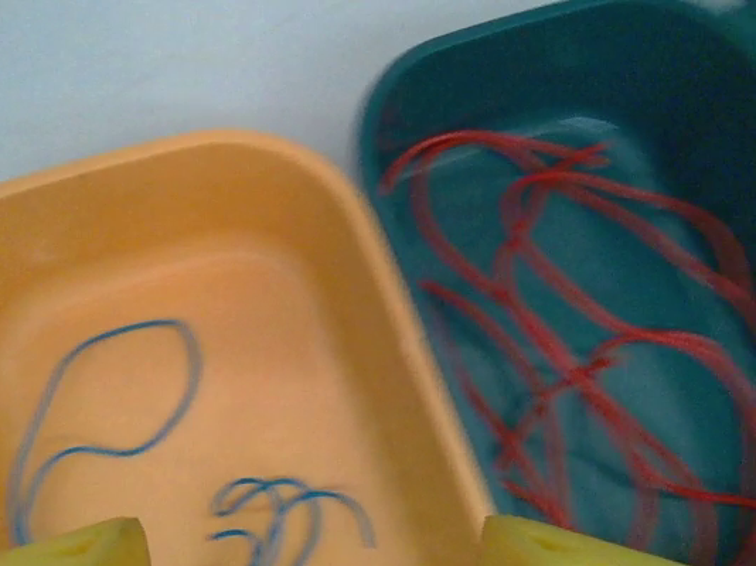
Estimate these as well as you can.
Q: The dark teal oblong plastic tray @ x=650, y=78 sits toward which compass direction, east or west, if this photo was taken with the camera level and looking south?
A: west
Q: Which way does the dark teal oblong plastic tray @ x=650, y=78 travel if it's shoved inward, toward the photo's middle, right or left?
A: left
